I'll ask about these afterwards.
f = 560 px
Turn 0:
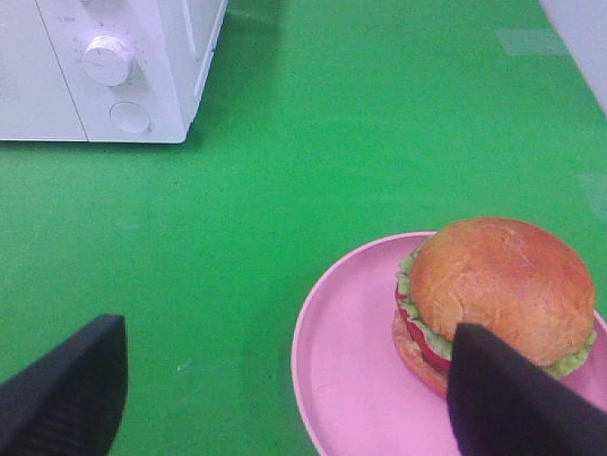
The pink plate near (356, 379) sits 38.8 cm from the camera.
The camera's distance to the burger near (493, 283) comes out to 31.4 cm.
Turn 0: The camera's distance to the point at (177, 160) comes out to 53.1 cm.
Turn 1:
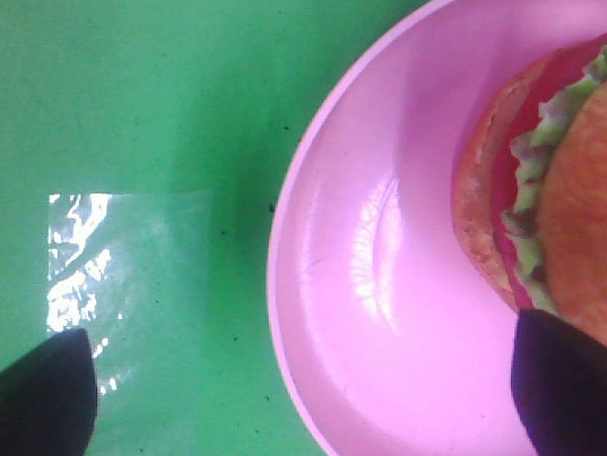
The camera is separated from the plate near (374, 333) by 22.7 cm.
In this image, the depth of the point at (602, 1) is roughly 19.8 cm.
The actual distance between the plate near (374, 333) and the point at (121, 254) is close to 10.3 cm.
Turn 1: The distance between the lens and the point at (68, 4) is 18.8 cm.
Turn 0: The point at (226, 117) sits 57.1 cm from the camera.
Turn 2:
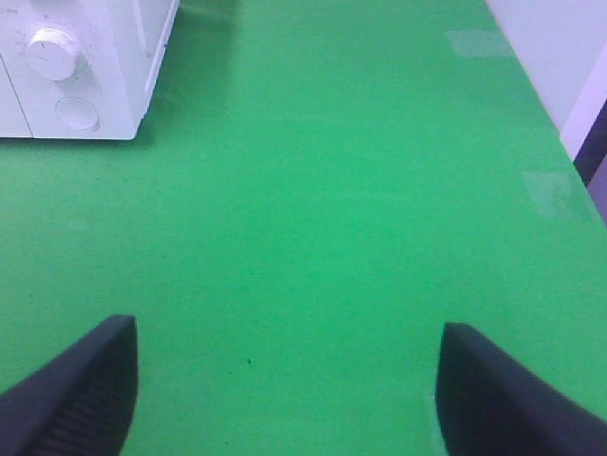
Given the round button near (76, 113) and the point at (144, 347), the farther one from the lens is the round button near (76, 113).
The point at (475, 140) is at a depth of 55.7 cm.
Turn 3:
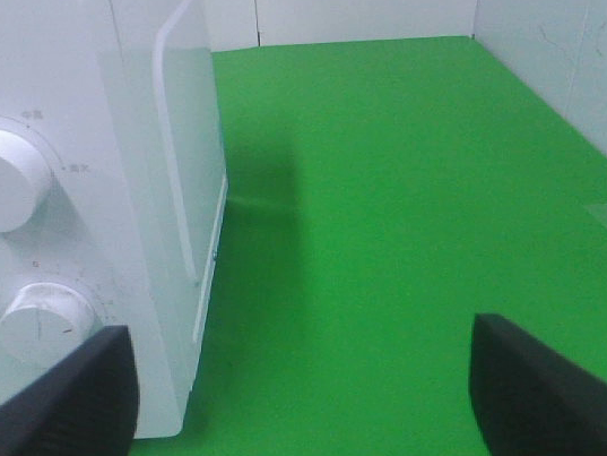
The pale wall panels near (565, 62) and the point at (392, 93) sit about 20.3 cm from each other.
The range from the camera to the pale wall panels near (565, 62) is 64.8 cm.
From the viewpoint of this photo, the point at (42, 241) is 24.1 cm away.
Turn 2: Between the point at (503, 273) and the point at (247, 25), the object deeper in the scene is the point at (247, 25).
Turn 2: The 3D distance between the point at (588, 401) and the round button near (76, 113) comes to 45.2 cm.
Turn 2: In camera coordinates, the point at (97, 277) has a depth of 43.7 cm.
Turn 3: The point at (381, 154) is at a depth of 60.2 cm.
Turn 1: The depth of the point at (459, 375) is 23.7 cm.
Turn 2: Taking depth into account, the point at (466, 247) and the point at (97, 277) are 29.7 cm apart.
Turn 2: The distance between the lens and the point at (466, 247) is 47.3 cm.
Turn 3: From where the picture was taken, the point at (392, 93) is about 74.1 cm away.
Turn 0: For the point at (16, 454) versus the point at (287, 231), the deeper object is the point at (287, 231).
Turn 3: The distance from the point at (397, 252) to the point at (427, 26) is 54.5 cm.
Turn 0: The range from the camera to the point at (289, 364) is 40.1 cm.
